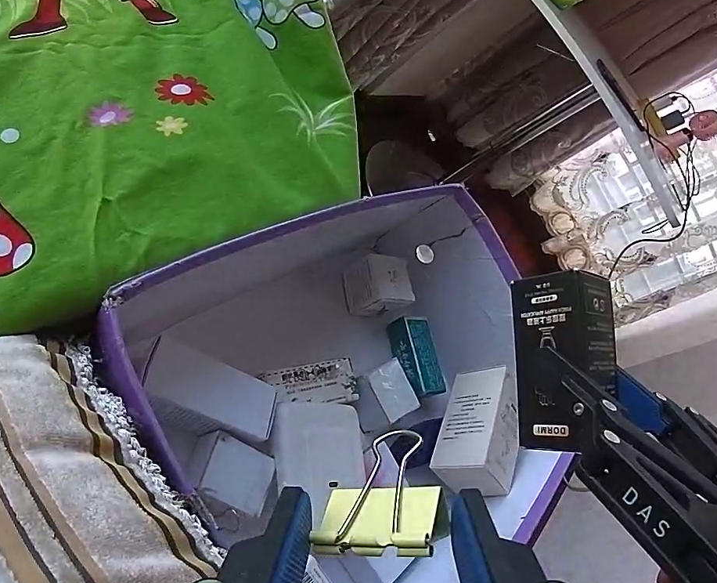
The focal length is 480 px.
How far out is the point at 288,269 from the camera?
1.215 ft

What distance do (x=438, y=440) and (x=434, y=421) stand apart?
0.025m

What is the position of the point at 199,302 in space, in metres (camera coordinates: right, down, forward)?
(-0.099, 0.005, 0.292)

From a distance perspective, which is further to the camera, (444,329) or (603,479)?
(444,329)

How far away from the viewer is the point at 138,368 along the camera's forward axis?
249mm

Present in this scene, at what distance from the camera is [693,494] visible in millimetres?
120

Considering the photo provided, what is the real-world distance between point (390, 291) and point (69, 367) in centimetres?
27.1

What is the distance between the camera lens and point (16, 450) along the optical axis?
0.109 m

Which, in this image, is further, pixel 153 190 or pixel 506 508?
pixel 506 508

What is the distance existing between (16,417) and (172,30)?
26.5cm

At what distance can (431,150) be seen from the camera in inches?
63.37

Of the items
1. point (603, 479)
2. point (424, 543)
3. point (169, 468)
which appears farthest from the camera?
point (169, 468)

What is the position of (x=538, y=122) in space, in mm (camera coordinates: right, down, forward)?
(449, -448, 1130)

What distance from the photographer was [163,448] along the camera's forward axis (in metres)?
0.171

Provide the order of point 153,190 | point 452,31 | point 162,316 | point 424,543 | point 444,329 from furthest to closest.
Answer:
point 452,31, point 444,329, point 162,316, point 153,190, point 424,543

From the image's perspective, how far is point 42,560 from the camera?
86mm

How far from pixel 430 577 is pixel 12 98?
39.5 centimetres

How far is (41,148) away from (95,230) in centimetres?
5.7

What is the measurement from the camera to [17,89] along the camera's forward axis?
0.631 ft

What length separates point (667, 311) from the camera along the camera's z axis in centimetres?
137.9

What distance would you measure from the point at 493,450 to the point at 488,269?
153 mm

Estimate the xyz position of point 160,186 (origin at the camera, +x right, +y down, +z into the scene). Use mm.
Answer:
(-99, -56, 227)

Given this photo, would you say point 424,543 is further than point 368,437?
No
